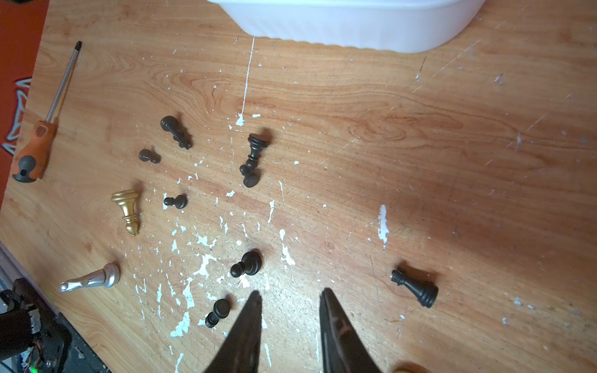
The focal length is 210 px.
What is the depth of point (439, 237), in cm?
15.7
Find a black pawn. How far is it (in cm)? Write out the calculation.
Position in the image: (246, 268)
Edge pixels: (237, 277), (260, 254)
Apparent size = √((260 - 237)² + (277 - 254)²) = 33 px
Physical size ≈ 3.1 cm
Distance from the camera = focal length × physical size / apparent size = 210 × 3.1 / 33 = 19.7 cm
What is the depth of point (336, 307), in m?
0.081
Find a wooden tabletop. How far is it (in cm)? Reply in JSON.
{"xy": [420, 145], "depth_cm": 16.6}
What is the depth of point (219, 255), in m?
0.231
